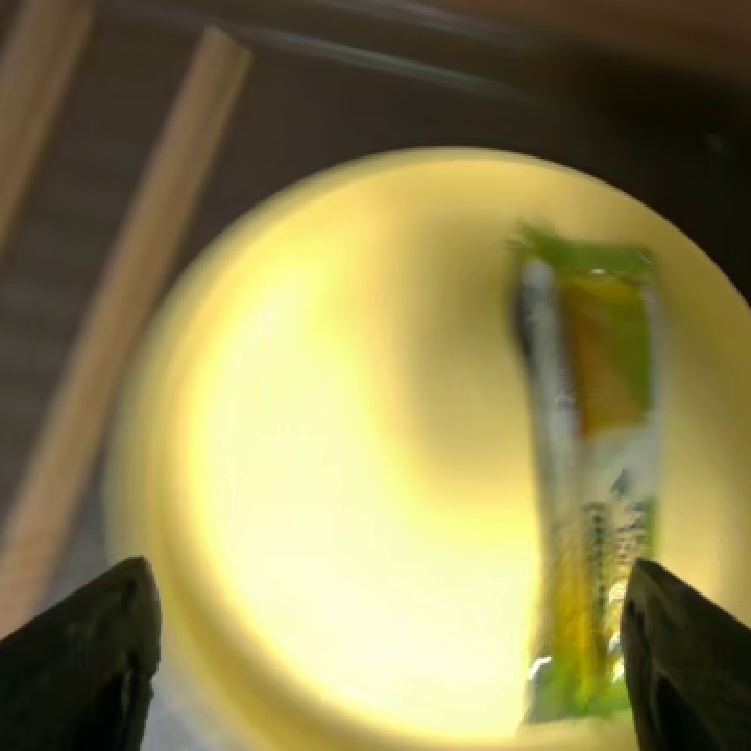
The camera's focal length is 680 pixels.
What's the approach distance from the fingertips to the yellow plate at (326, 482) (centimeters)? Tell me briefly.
Roughly 9.8 cm.

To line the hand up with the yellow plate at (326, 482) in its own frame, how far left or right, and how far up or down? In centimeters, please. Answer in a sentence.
It's 1.7 cm left and 4.2 cm down.

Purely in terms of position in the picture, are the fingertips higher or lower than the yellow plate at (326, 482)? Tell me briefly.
The fingertips are lower in the picture.

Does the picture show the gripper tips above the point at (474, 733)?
Yes.

